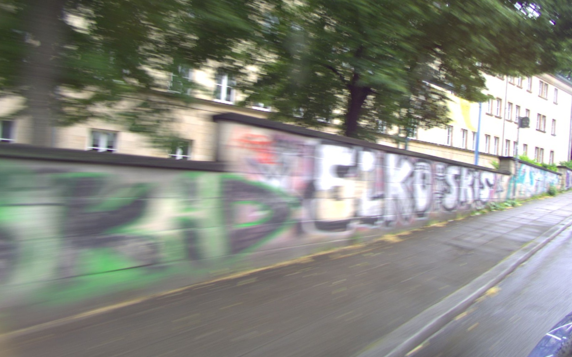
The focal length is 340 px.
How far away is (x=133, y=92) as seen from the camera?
4403 mm

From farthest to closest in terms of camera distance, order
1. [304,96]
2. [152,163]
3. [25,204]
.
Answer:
[304,96]
[152,163]
[25,204]

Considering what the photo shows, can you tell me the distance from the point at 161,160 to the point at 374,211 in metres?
3.99

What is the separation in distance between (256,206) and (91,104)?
7115 mm

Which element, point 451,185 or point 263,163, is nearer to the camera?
point 263,163

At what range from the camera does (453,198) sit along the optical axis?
8529 mm

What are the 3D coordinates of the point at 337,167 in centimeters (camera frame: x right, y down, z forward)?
(78, -17, 517)

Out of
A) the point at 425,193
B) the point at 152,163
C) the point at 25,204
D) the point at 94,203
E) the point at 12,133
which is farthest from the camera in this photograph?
the point at 12,133

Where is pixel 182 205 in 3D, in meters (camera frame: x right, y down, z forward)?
(-1.05, 0.26, 3.45)

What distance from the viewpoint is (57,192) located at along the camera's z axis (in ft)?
8.84

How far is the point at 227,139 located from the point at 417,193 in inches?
189

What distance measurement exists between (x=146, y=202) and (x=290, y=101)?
665cm

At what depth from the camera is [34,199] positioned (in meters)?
2.60

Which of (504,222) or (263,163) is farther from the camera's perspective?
(504,222)

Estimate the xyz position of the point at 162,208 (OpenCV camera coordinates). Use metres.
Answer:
(-1.21, 0.28, 3.32)

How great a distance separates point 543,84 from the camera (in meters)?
39.8

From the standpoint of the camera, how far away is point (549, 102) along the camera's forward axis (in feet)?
132

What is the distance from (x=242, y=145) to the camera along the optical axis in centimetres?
393

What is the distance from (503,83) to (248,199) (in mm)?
38619

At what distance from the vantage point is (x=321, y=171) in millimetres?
4955

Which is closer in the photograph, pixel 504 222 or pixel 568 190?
pixel 504 222

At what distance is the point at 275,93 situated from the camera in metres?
8.97

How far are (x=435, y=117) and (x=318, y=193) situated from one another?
205 inches
